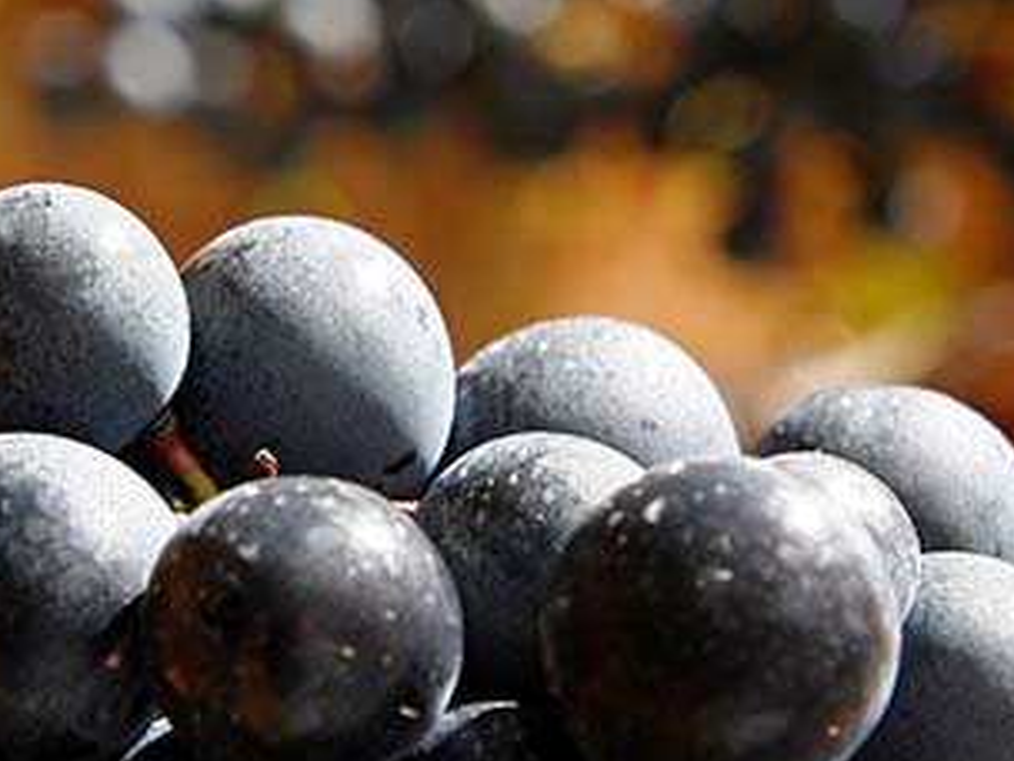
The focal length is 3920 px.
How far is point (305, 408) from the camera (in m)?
0.180
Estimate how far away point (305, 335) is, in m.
0.180
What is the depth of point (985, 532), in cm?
18.6
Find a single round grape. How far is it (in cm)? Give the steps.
Pixel: (718, 635)
Edges: (548, 685), (888, 585)
Span in pixels = √((888 - 548)² + (685 - 585)²) = 354 px
True span ≈ 1.5 cm
Depth = focal length × true span / span in pixels = 3920 × 1.5 / 354 = 16.6 cm
